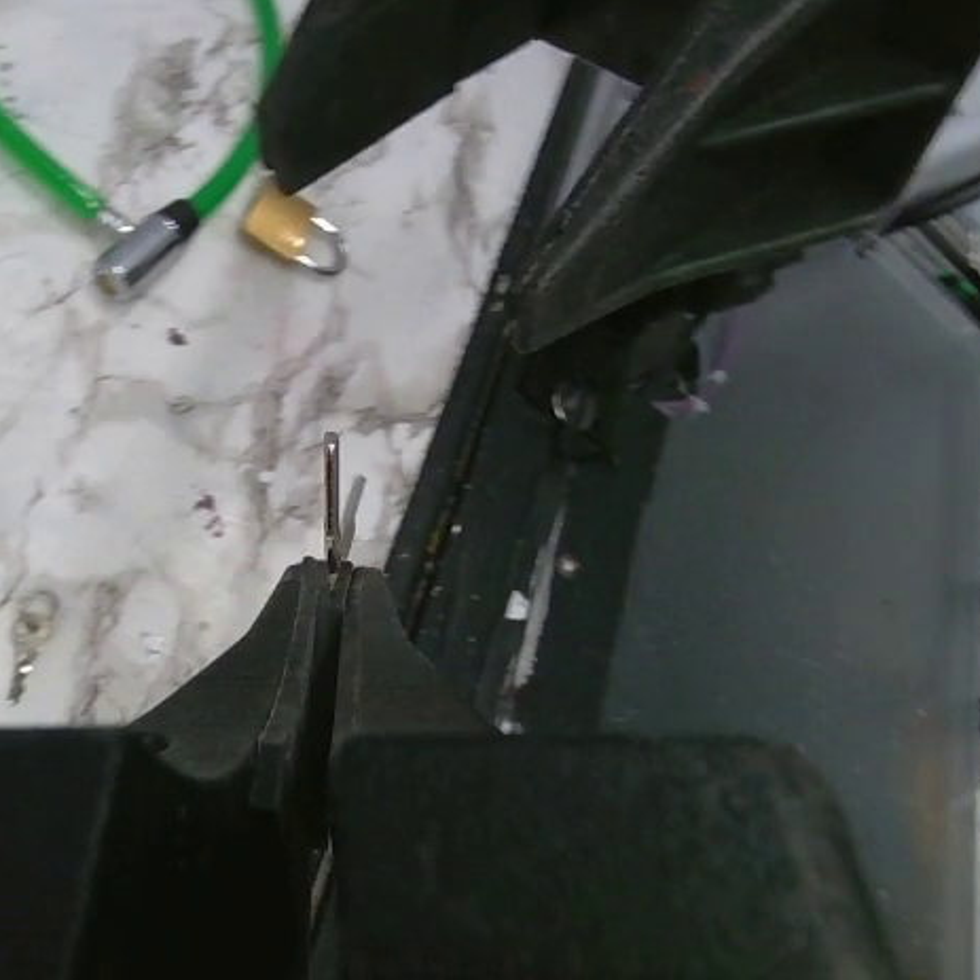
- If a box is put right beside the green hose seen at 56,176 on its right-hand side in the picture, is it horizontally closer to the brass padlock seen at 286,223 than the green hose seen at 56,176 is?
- Yes.
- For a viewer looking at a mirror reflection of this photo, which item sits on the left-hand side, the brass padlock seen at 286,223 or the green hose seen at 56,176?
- The brass padlock.
